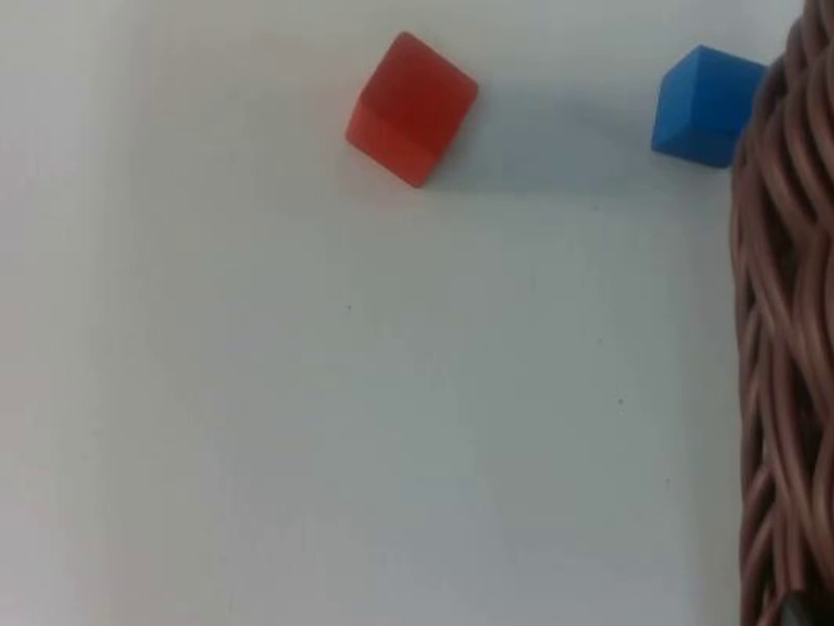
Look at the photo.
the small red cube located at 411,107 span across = 30 mm
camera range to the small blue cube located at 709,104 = 327 mm
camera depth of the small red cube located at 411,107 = 292 mm
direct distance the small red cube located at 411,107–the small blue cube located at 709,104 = 104 mm
